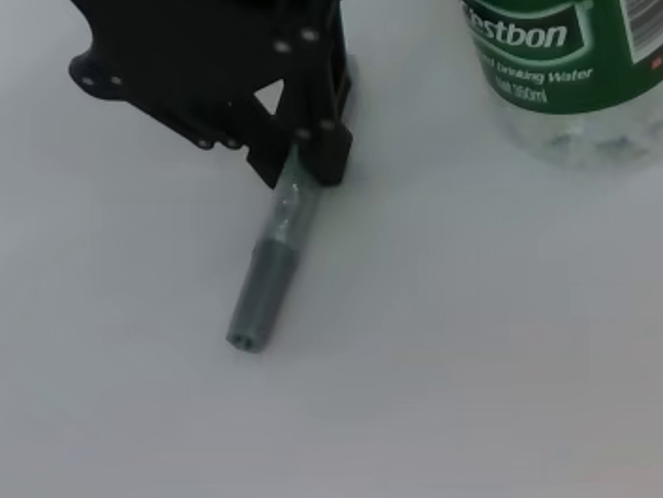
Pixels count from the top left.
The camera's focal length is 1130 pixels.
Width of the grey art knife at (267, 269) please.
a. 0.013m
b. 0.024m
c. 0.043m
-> a
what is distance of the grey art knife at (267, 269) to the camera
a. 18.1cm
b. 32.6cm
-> b
